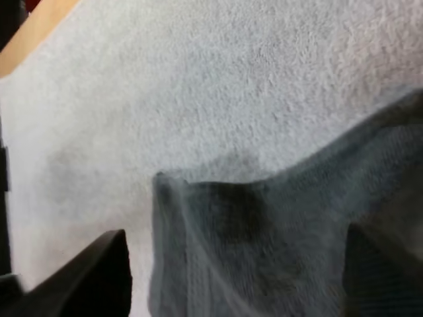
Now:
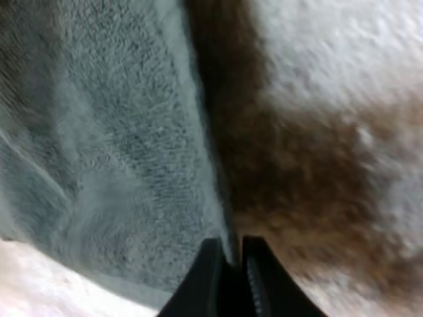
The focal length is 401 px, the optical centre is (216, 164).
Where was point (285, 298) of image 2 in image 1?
on the gripper
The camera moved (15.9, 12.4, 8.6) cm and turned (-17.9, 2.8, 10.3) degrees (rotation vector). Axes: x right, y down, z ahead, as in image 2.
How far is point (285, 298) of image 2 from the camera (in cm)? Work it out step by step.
In image 1: it moves with the camera, so can't triangulate
Depth ≈ 6.8 cm
